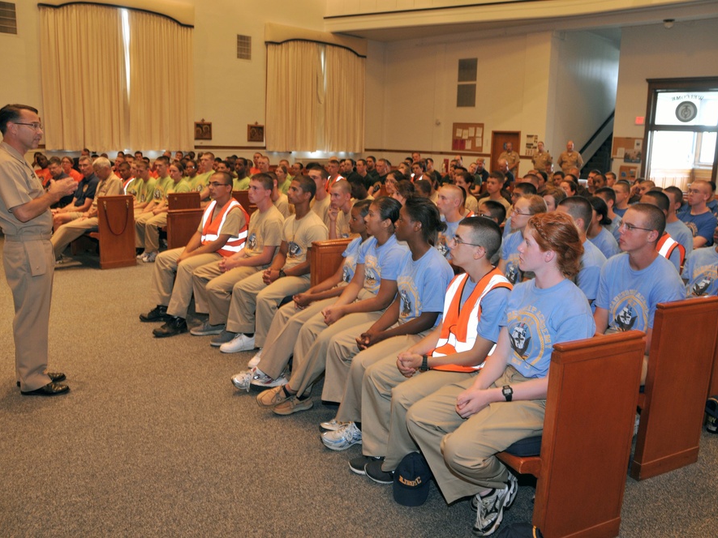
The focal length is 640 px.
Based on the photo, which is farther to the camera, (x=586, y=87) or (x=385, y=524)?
(x=586, y=87)

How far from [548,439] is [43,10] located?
13646 mm

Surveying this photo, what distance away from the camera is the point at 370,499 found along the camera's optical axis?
2890 mm

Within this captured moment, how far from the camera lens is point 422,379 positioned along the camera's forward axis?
297 cm

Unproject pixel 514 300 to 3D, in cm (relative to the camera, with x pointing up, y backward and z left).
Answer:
(-13, -267, -65)

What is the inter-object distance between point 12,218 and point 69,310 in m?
2.23

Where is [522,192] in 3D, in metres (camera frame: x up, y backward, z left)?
(0.70, -5.82, -1.49)

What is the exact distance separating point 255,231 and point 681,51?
1212 centimetres

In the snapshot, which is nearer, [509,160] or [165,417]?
[165,417]

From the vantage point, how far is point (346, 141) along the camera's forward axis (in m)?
18.1

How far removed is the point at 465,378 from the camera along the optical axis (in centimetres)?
295

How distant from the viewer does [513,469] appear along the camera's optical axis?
8.22 ft

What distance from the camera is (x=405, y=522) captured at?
2717 millimetres

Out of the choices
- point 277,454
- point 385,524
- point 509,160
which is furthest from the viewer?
point 509,160

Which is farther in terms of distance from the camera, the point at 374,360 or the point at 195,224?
the point at 195,224

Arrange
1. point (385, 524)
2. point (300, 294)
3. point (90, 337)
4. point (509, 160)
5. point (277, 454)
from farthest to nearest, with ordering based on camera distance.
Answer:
point (509, 160) → point (90, 337) → point (300, 294) → point (277, 454) → point (385, 524)

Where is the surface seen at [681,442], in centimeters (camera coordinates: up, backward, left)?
(-86, -315, -160)

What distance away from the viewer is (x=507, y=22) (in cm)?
1485

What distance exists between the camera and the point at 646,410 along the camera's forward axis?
2956mm

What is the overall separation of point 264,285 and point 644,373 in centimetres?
273

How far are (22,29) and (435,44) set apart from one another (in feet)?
32.5

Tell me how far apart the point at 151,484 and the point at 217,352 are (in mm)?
1879

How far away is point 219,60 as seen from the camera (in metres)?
15.3
